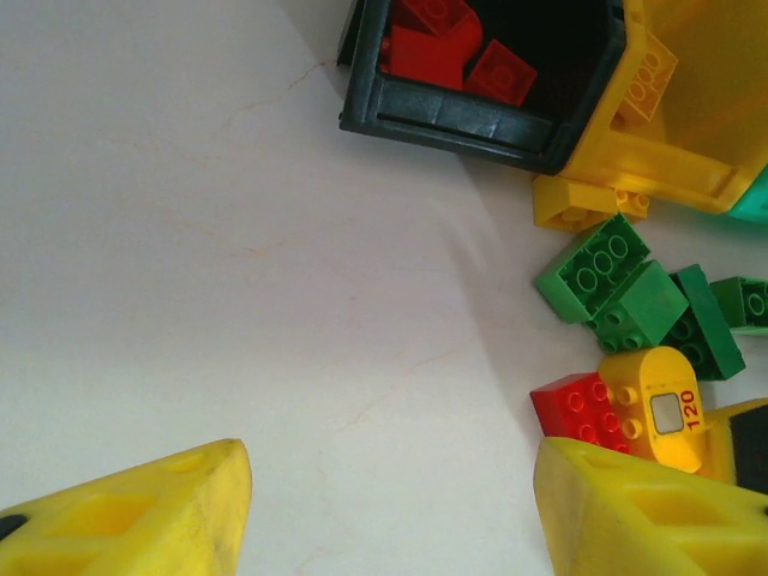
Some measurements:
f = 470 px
Question: How do I get my jaws over to the black bin at (x=456, y=120)? Need all three directions.
Answer: Right by 3.2 cm, then up by 4.6 cm, then forward by 17.1 cm

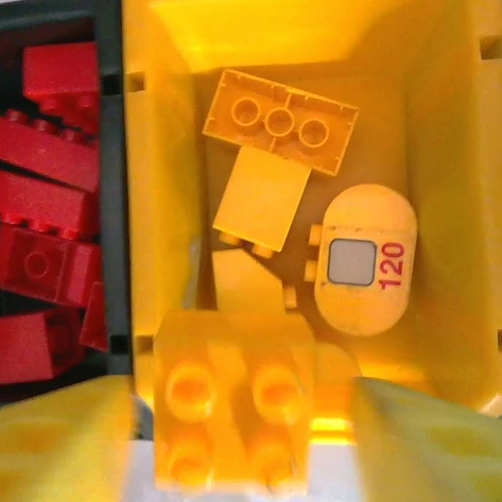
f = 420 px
Question: How do I get my jaws over to the yellow bin at (x=149, y=206)? Need all three directions.
Answer: Left by 3.1 cm, then up by 2.2 cm, then forward by 6.2 cm

